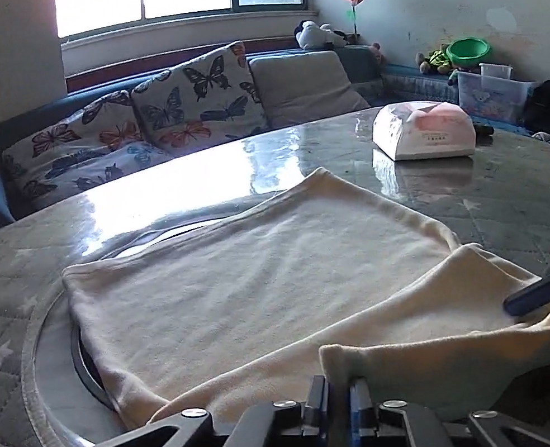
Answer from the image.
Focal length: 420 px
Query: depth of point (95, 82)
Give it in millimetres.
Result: about 2013 mm
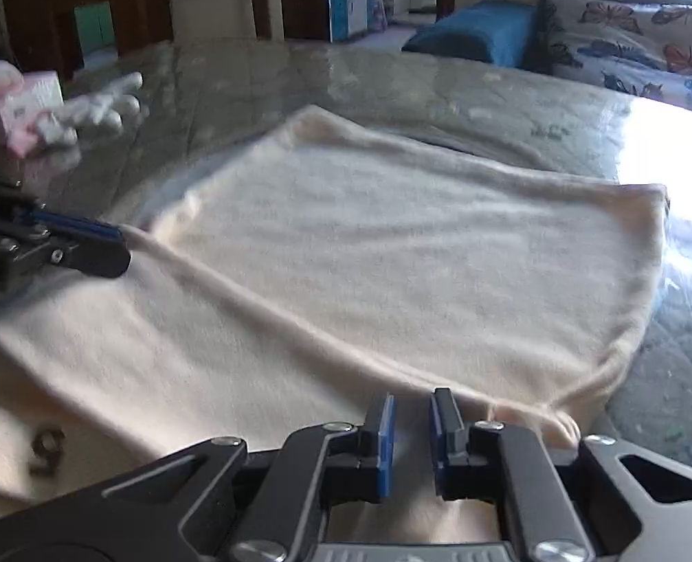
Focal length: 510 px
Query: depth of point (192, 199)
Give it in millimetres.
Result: about 312 mm
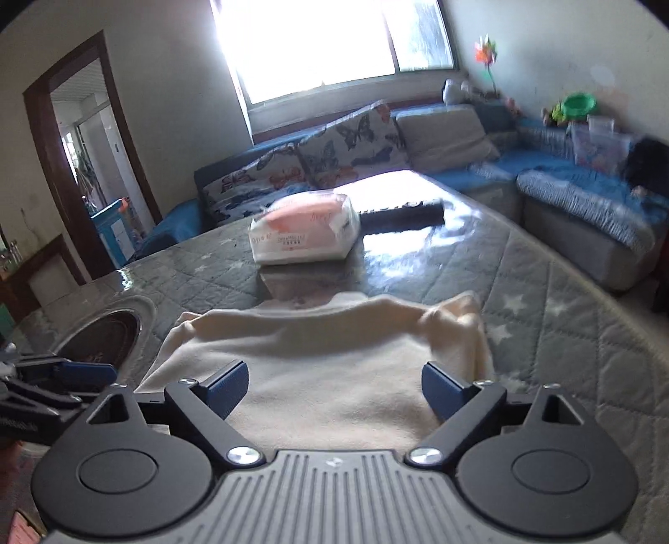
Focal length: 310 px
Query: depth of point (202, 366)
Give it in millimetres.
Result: about 214 mm
